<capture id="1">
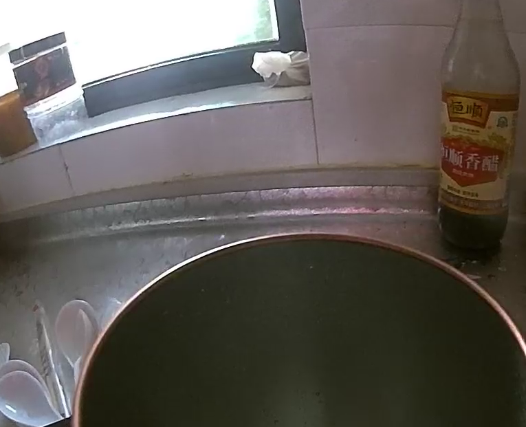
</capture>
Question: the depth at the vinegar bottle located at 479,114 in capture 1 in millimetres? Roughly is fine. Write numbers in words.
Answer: two hundred eighty-nine millimetres

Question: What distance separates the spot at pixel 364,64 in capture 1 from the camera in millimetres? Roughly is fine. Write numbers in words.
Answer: three hundred sixty-seven millimetres

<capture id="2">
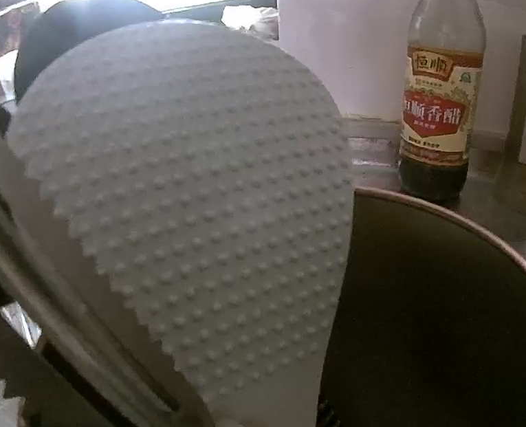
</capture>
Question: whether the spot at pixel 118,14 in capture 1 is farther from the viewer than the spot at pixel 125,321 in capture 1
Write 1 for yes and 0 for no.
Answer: 1

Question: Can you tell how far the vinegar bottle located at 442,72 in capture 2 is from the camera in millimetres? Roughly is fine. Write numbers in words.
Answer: three hundred millimetres

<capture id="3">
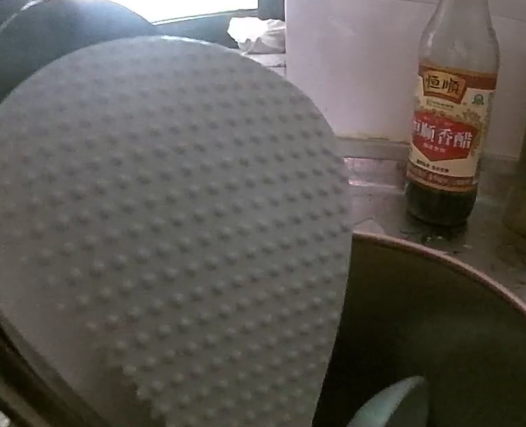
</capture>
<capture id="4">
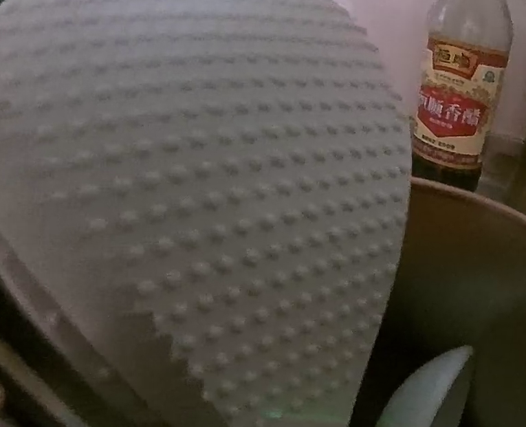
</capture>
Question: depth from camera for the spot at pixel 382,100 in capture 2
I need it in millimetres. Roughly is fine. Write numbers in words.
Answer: three hundred ninety-seven millimetres

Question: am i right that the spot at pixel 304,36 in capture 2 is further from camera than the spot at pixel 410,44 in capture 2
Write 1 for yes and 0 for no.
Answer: 1

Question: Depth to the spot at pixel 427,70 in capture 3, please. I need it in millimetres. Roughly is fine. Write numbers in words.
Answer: two hundred ninety-four millimetres

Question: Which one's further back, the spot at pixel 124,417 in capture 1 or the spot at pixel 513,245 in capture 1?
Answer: the spot at pixel 513,245 in capture 1

